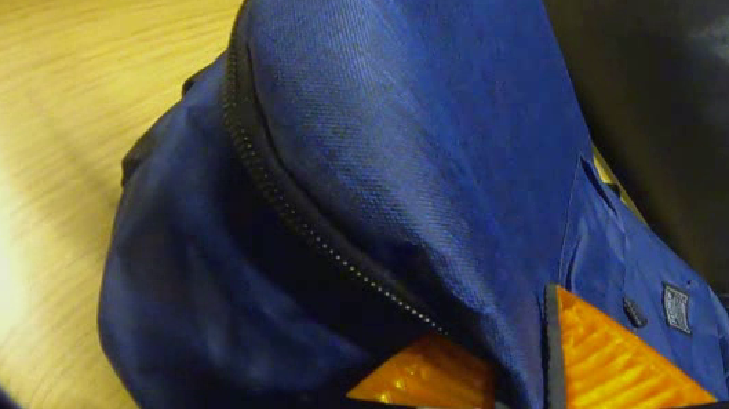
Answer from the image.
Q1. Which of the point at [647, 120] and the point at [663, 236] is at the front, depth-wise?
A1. the point at [647, 120]

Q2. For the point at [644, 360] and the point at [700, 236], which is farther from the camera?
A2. the point at [700, 236]

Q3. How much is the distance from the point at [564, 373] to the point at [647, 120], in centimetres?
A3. 38.9 cm

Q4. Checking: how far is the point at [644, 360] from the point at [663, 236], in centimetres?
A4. 46.4 cm

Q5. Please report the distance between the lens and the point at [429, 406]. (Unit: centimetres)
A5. 9.4 cm

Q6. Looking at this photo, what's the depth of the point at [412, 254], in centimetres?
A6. 9.6 cm

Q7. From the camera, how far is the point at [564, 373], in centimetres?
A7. 9.6 cm

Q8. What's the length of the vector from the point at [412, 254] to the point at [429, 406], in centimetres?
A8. 4.2 cm

